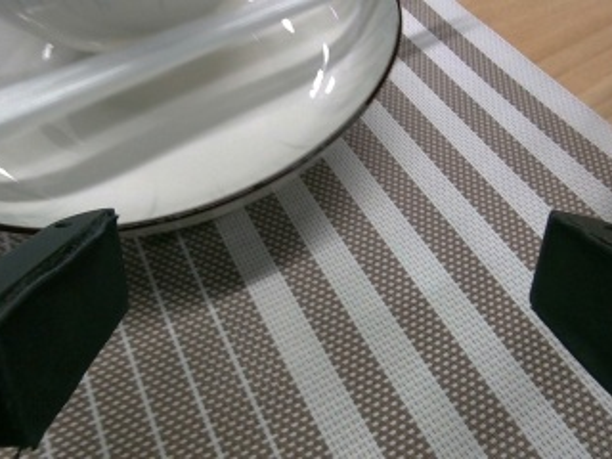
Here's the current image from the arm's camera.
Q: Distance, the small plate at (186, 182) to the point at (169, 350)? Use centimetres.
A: approx. 5.3 cm
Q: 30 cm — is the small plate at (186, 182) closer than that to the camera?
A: yes
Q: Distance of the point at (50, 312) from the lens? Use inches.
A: approx. 2.4 in
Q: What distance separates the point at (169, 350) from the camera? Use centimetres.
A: approx. 11.5 cm
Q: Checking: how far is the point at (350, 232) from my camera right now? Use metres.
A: approx. 0.135 m
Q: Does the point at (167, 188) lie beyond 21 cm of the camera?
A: no
